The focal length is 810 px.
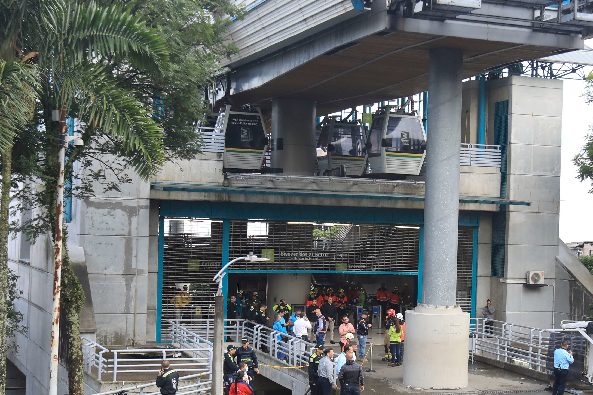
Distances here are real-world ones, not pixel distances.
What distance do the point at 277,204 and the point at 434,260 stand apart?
9532mm

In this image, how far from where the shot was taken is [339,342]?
26.8 meters

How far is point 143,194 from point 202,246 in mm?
3229

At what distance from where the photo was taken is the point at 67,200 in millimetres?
29821

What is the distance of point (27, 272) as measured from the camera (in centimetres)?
3624

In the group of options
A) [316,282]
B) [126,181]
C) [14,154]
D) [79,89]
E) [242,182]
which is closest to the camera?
[79,89]

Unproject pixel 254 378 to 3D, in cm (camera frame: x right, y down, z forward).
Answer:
(-122, 530, 2352)

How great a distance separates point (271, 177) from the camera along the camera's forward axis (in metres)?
30.6

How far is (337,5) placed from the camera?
23.5m

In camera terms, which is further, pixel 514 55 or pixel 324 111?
pixel 324 111

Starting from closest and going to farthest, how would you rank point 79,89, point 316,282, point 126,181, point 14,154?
point 79,89
point 14,154
point 126,181
point 316,282

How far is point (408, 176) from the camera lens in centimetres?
3066

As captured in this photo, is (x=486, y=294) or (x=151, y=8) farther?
(x=486, y=294)

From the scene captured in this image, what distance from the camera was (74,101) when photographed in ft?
53.2

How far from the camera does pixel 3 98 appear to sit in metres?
13.3

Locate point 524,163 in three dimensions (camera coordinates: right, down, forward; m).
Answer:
(9.46, -1.43, 32.99)

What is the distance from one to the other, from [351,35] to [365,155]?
9.73 m

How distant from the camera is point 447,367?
2260 cm

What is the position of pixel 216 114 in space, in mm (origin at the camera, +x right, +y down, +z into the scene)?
(-3478, -3617, 35883)

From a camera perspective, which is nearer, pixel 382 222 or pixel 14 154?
pixel 14 154

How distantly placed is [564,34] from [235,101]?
1883cm

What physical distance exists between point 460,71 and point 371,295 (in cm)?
1518

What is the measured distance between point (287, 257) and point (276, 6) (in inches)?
381
